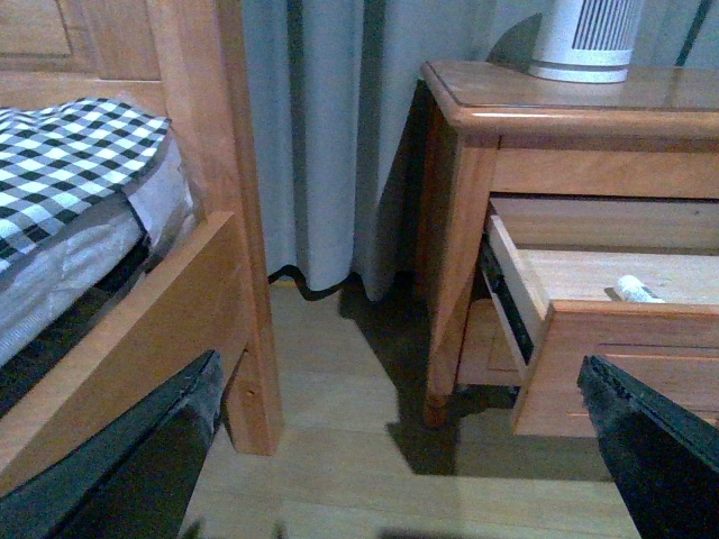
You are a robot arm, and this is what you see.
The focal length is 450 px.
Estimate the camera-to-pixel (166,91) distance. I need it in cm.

~37.7 cm.

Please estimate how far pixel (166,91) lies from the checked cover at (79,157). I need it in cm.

~11.0 cm.

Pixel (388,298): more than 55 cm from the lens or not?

Yes.

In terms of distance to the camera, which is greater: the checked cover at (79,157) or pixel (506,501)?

Pixel (506,501).

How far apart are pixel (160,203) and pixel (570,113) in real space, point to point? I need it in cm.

~37.3 cm.

